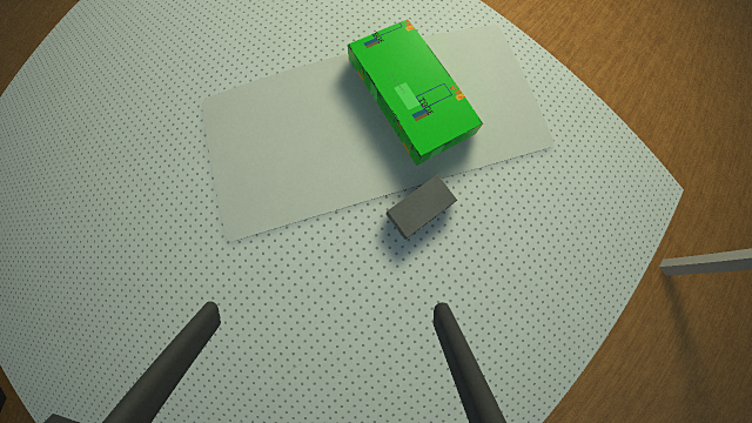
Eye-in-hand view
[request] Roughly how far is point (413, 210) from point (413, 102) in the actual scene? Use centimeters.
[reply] 12.6
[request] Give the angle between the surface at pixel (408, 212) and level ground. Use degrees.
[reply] 0
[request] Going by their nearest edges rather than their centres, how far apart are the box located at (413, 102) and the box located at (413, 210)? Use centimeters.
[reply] 2.4
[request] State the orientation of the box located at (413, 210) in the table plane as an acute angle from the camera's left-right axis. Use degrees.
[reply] 36
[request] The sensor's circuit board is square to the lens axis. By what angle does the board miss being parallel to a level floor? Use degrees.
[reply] 10
